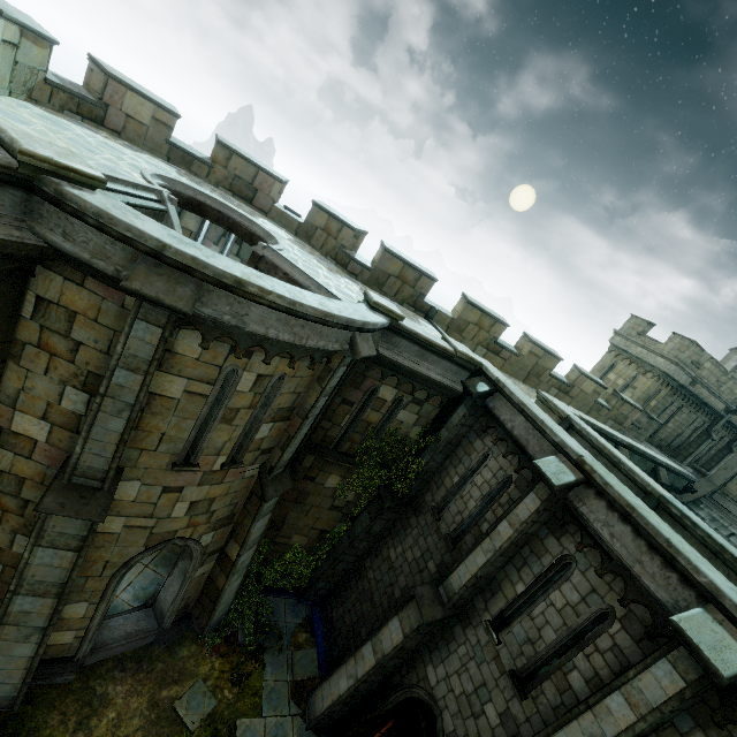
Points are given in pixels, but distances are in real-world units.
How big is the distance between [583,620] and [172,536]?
860 centimetres

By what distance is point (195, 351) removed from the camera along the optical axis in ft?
20.6

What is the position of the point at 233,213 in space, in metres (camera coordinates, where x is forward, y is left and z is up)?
(10.96, 4.02, 4.61)

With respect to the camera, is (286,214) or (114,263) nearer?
(114,263)

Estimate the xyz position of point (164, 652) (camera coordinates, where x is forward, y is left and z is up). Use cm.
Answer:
(1009, 560, -778)

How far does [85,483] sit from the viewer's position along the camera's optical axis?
21.6 feet

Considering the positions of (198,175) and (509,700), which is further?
(198,175)

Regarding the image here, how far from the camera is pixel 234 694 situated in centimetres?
995

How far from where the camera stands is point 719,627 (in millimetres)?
5062

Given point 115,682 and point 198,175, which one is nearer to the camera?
point 115,682

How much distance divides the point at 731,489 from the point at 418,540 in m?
16.7

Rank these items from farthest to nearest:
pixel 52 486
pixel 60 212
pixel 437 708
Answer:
pixel 437 708
pixel 52 486
pixel 60 212

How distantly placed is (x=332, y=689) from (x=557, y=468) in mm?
8660

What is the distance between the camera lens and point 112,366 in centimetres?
568

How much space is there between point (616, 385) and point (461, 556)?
60.3 feet

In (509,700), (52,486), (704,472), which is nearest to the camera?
(52,486)

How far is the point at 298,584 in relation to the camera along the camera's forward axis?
1315 centimetres

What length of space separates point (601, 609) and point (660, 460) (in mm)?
11907

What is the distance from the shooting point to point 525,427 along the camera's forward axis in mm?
9117

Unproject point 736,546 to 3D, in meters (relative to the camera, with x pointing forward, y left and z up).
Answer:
(15.84, -15.81, -7.65)

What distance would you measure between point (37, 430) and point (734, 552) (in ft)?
45.0

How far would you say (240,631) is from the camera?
441 inches

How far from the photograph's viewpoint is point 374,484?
40.0ft
